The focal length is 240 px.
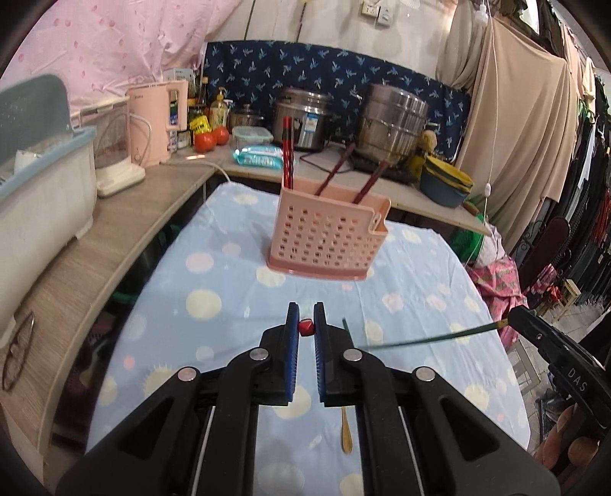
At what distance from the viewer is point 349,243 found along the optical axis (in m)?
0.372

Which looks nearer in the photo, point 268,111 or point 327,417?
point 327,417

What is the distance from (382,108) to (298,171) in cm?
41.3

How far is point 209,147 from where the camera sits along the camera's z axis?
2.446ft

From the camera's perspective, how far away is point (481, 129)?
87.5 centimetres

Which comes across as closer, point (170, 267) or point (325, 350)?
point (325, 350)

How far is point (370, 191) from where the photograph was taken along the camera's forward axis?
29.10 inches

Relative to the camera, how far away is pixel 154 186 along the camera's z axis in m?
0.458

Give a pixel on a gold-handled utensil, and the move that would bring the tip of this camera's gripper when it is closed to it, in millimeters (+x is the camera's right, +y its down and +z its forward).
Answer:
(345, 435), offset (46, 184, 76)

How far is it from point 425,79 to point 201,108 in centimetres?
112.8

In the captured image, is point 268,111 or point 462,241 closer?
point 462,241

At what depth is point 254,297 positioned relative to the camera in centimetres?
34.1

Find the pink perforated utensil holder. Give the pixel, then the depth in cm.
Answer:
(324, 238), 36.1 cm

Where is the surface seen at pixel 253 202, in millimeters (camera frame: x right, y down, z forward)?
(-128, -109, 554)

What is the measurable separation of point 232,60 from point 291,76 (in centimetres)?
33.3

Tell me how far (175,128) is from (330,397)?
72.0 centimetres

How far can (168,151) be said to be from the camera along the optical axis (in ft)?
1.894

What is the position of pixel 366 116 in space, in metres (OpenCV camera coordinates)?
(0.237, -0.511, 0.797)

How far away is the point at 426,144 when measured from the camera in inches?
35.54
